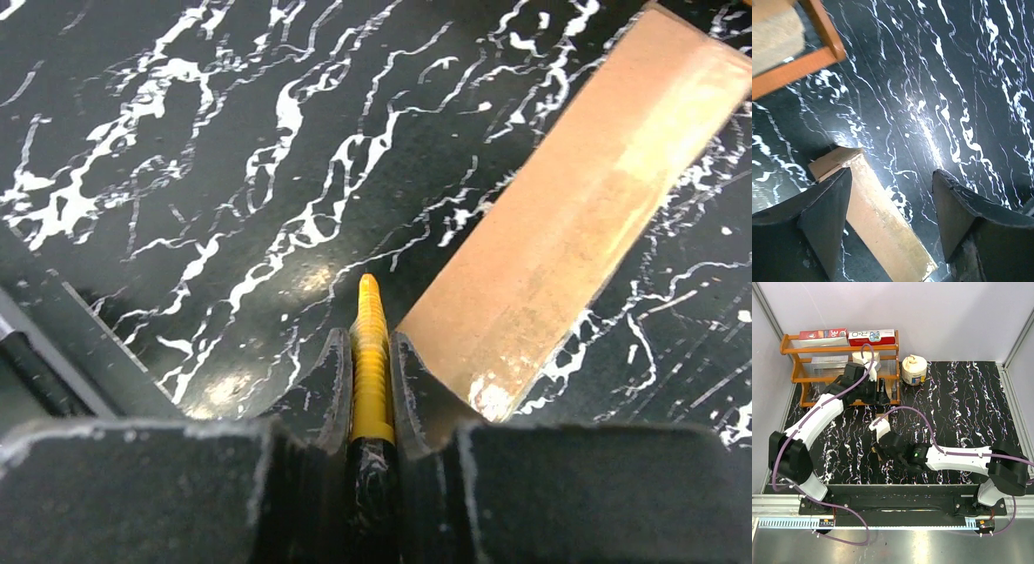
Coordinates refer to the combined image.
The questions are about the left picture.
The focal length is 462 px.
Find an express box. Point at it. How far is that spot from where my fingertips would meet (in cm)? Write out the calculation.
Where the fingertips would meet: pixel (375, 347), depth: about 14.9 cm
Express box: pixel (576, 223), depth: about 17.3 cm
Forward = object depth - fingertip depth = 17.3 - 14.9 = 2.4 cm
Right of the fingertips: about 7.6 cm
Down from the fingertips: about -4.3 cm
Total distance = sqrt(forward^2 + right^2 + down^2) = sqrt(2.4^2 + 7.6^2 + (-4.3)^2) = 9.1 cm
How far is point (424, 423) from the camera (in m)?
0.078
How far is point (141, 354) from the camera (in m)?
0.277
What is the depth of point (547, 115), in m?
0.276
